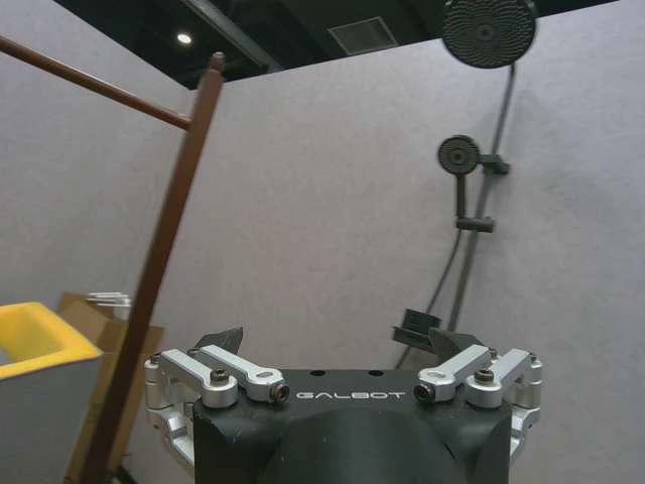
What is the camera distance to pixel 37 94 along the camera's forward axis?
6.132ft

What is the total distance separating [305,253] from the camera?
5.220 feet

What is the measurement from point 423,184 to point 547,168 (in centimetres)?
37.5

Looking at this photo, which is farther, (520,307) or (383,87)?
(383,87)

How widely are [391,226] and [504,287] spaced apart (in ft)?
1.396

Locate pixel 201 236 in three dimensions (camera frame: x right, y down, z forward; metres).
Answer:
(-0.600, -0.042, 2.033)

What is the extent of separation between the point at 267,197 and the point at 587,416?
54.61 inches

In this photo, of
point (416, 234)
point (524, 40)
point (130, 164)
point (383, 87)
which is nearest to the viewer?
point (524, 40)

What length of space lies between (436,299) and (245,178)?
44.53 inches

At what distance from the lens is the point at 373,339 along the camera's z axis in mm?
1325

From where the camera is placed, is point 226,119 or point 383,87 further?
point 226,119

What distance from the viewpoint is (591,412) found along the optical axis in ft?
3.099

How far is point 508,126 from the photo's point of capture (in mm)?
1237

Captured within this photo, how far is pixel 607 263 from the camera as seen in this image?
3.282 feet

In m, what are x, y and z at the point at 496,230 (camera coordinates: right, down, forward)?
(0.535, -0.042, 1.181)

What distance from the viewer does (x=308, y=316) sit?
150.3 centimetres

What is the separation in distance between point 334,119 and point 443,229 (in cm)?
71.8

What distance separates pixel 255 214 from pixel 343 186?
0.484 m

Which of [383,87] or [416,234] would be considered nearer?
[416,234]

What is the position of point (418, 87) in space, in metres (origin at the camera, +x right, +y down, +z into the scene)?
(0.377, -0.589, 1.473)

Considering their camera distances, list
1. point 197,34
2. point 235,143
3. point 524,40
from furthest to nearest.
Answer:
point 197,34 > point 235,143 > point 524,40

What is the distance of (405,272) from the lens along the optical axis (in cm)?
131.7

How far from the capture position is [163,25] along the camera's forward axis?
3895mm
